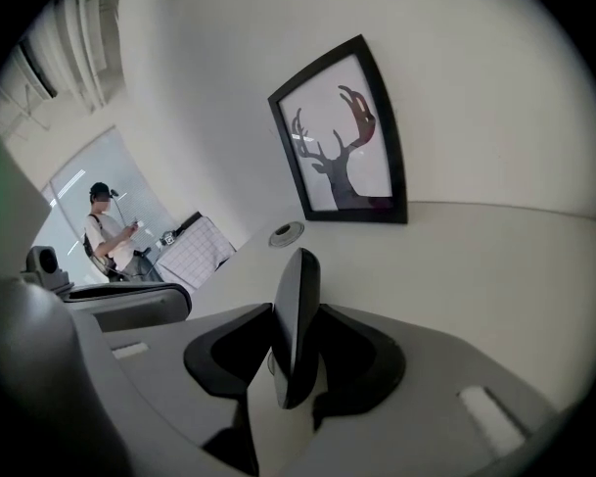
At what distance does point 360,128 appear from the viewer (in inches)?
5.02

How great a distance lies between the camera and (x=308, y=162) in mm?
193

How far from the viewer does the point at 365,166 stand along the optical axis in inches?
5.78

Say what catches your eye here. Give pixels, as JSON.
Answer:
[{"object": "computer mouse", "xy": [290, 323]}, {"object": "person", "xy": [112, 241]}]

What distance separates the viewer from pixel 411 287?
103 mm

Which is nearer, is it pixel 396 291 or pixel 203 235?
pixel 396 291

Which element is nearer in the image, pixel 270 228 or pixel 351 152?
pixel 351 152

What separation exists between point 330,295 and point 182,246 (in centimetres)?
146.8

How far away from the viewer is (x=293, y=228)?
0.834 feet

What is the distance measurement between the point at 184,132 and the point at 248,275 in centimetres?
66.6

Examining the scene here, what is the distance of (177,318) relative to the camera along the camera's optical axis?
7.4 cm

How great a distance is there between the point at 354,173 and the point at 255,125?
0.719 ft

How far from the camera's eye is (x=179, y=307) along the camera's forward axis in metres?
0.07

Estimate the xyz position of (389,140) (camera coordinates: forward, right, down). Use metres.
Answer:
(0.115, 0.092, -0.096)

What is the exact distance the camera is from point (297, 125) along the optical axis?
0.17 metres

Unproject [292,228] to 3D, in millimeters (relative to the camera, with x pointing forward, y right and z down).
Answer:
(256, -10, -17)

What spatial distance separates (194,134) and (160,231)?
5.467ft

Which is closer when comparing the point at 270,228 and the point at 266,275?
the point at 266,275
